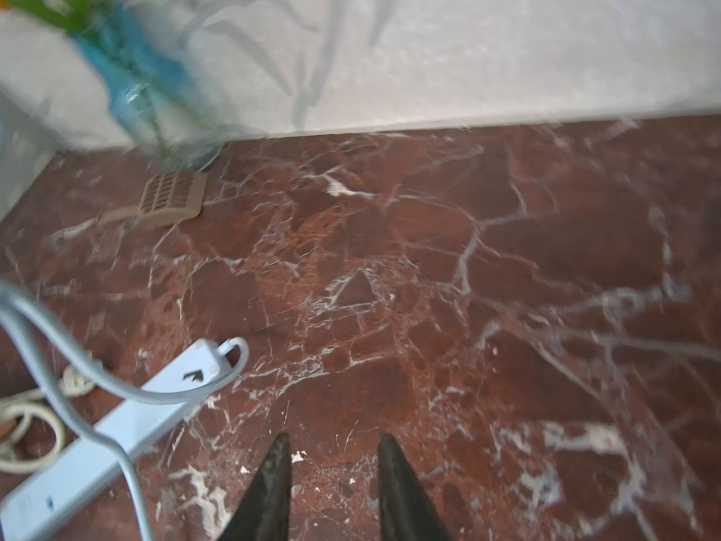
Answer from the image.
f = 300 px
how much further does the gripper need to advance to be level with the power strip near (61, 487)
Roughly 10.7 cm ahead of the tips.

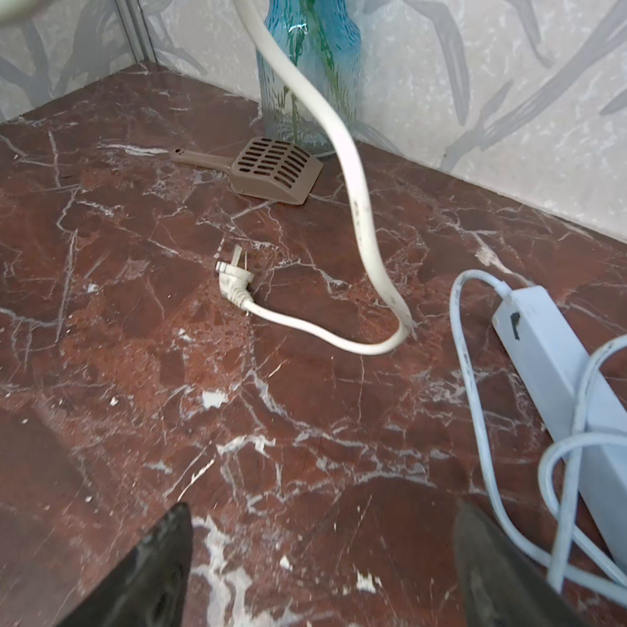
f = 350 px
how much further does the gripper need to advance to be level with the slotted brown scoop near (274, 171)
Roughly 36.9 cm ahead of the tips.

